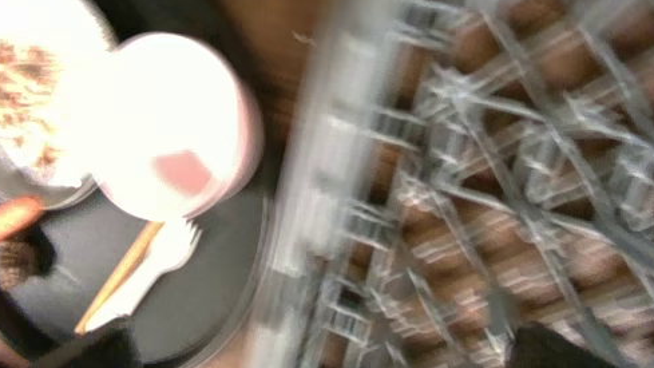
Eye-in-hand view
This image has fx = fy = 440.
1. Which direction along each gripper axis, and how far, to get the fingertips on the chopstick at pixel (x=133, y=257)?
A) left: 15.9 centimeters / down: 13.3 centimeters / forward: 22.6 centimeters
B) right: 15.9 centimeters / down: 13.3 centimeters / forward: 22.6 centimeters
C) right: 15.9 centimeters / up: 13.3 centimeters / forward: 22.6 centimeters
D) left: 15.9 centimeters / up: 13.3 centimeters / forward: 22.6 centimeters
A
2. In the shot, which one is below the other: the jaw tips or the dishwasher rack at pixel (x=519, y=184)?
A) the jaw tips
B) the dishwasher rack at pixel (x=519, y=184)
A
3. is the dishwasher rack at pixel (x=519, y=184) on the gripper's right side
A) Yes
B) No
A
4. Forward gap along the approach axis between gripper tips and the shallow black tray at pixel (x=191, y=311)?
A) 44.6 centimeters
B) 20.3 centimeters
B
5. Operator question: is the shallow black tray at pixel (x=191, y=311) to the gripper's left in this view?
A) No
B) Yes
B
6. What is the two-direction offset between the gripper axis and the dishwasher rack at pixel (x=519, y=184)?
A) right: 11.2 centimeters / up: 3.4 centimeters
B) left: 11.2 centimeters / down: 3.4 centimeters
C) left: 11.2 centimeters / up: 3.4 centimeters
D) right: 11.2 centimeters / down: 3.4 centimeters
D
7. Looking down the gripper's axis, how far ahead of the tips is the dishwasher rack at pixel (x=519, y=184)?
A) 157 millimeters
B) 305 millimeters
A
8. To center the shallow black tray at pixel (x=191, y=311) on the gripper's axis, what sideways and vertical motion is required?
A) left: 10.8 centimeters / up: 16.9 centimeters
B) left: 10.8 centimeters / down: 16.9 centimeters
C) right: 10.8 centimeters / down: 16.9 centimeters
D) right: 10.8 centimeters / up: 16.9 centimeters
B
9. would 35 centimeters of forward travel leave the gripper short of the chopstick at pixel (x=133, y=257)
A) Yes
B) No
B
